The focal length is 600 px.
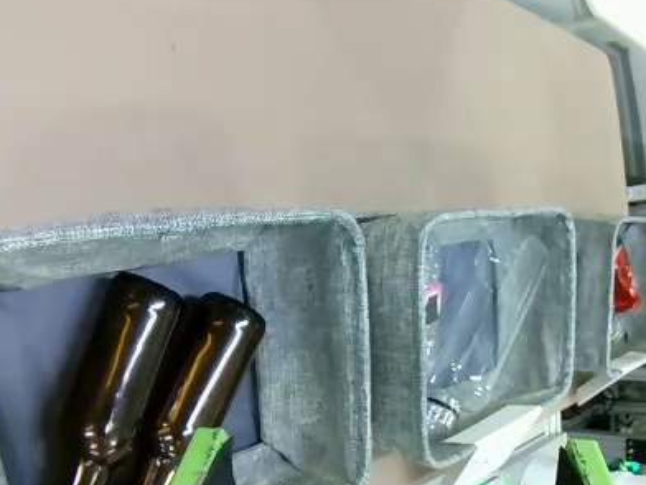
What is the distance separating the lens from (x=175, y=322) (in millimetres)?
370

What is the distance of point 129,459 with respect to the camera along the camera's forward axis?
0.355m

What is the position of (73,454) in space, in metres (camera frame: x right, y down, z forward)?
(-0.158, 0.129, 0.336)

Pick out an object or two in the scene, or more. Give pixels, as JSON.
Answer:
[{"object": "BOTTLE basket", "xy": [308, 342]}]

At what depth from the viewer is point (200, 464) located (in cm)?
12.6

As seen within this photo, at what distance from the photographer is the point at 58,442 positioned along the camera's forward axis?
1.160ft

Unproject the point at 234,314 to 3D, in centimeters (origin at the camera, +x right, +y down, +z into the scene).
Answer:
(-6.0, 4.8, 39.9)

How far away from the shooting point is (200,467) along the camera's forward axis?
125mm

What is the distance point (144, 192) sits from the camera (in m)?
0.423

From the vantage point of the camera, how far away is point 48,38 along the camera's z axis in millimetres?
385

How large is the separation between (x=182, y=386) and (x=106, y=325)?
67 millimetres

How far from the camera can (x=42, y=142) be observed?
0.379 metres
